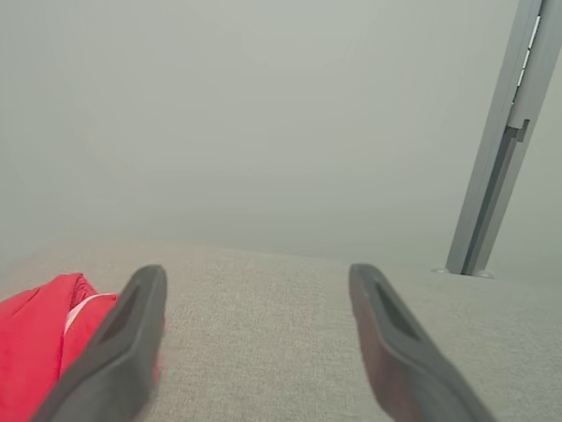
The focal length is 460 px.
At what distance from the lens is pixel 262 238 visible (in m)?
0.80

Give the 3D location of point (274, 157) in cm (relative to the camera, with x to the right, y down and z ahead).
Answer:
(-1.1, -8.4, 74.0)

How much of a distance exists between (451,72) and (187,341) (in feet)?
1.77

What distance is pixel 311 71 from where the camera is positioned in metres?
0.68

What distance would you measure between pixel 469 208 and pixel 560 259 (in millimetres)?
178

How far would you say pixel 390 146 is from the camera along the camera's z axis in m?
0.71

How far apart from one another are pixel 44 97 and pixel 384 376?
31.37 inches

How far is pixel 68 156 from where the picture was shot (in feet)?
2.54

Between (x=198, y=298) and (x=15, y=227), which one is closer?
(x=198, y=298)

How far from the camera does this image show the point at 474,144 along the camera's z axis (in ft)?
2.30

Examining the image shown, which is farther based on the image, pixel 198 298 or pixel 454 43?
pixel 454 43

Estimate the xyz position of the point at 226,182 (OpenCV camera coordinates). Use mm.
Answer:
(-91, -46, 765)

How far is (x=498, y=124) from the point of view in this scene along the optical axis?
2.271ft

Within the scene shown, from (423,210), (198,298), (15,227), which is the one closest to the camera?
(198,298)

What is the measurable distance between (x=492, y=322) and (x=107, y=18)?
2.112 ft

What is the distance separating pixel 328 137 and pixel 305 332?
41.7cm

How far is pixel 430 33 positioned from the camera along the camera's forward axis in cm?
64.9

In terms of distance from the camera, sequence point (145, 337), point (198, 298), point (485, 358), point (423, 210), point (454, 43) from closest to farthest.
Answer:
point (145, 337) < point (485, 358) < point (198, 298) < point (454, 43) < point (423, 210)

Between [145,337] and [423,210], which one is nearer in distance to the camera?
[145,337]

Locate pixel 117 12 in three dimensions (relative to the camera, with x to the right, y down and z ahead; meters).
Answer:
(-0.242, -0.293, 0.671)

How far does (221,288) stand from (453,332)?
20.0 cm

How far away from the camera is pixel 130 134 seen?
74.8 centimetres

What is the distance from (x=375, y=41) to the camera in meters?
0.66
